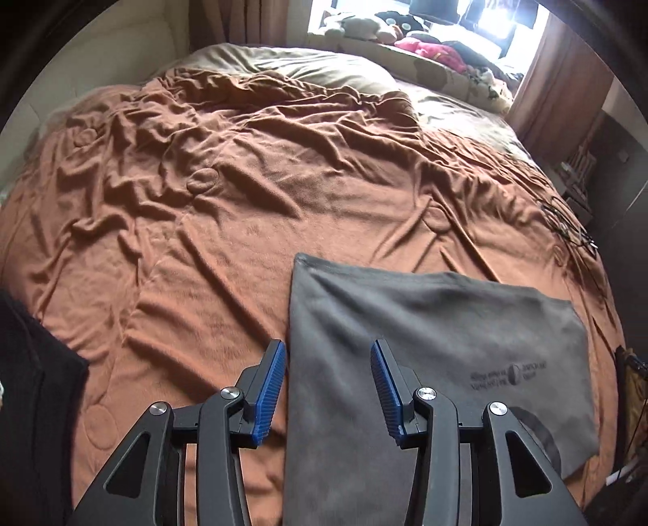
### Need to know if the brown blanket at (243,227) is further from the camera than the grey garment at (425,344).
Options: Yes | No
Yes

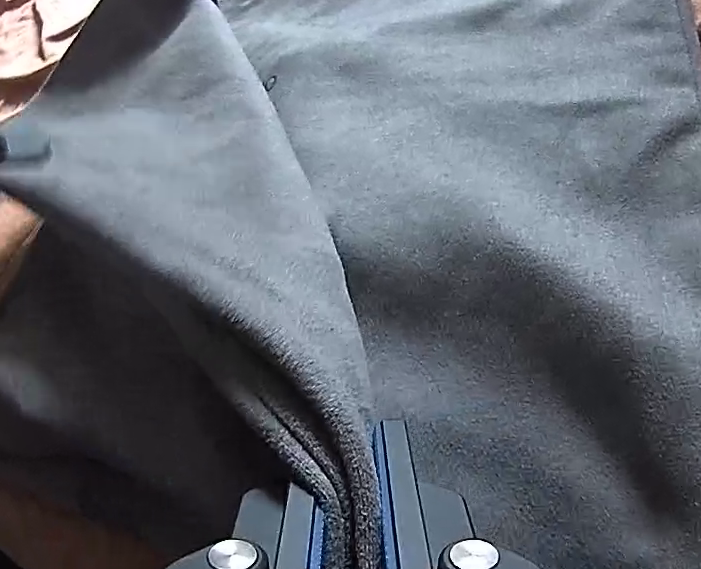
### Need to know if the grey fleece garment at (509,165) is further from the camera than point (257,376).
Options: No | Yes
Yes

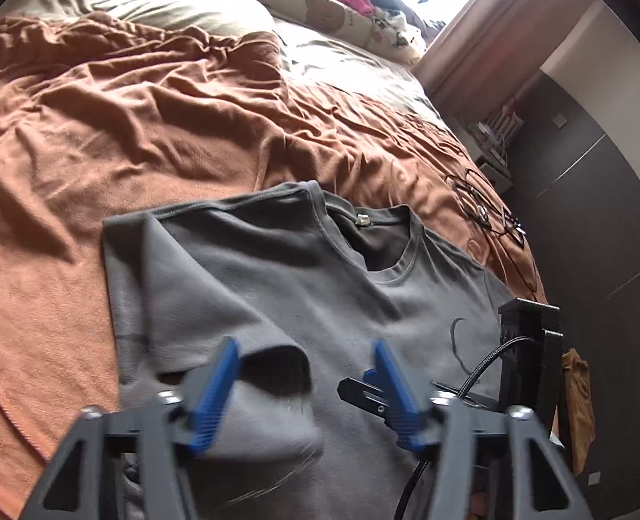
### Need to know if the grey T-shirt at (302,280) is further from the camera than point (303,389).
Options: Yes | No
Yes

